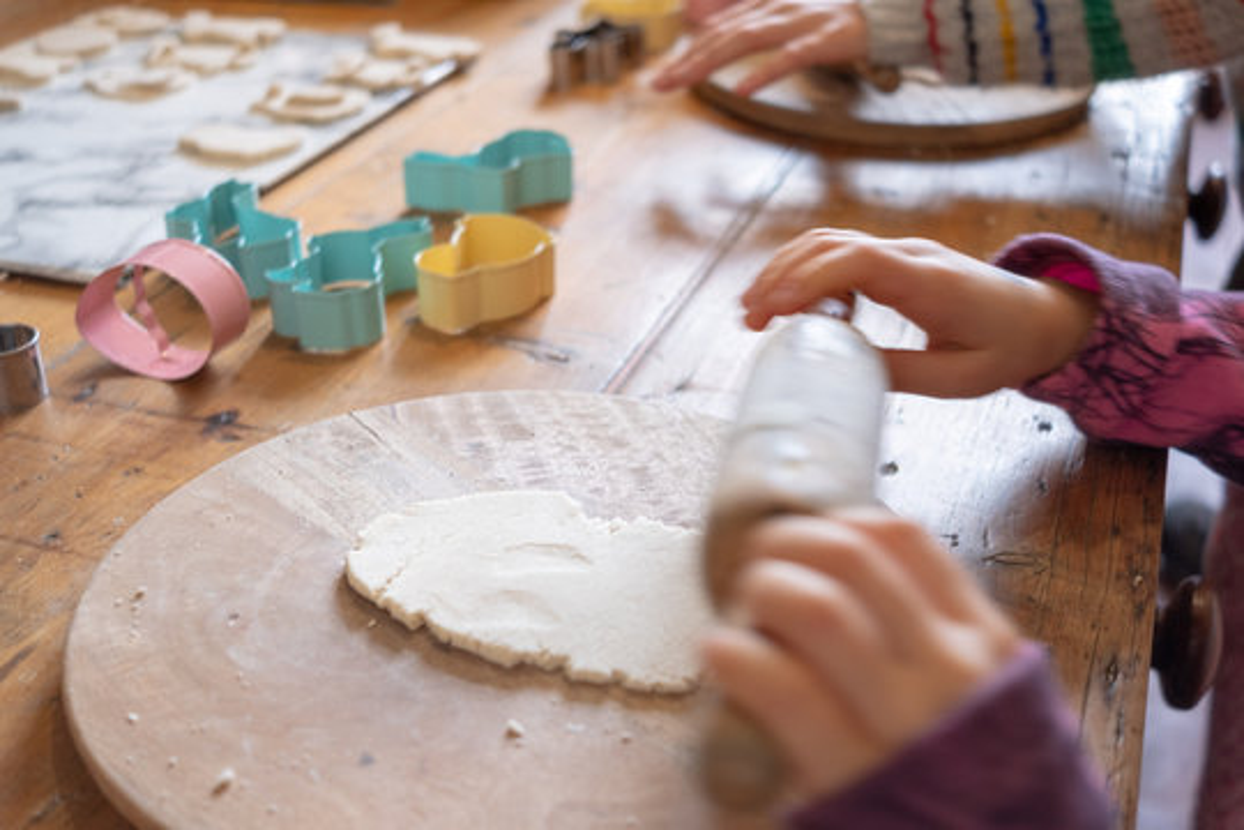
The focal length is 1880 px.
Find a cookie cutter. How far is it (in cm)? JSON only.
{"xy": [146, 328], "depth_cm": 102.3}
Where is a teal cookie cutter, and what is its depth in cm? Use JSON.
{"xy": [491, 176], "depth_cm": 113.8}
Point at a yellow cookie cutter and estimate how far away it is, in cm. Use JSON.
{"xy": [484, 273], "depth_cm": 102.4}
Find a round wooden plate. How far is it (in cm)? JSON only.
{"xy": [899, 109], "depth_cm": 127.6}
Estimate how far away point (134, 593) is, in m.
0.807
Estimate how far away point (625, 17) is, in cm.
143.0
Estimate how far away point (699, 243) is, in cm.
112.8
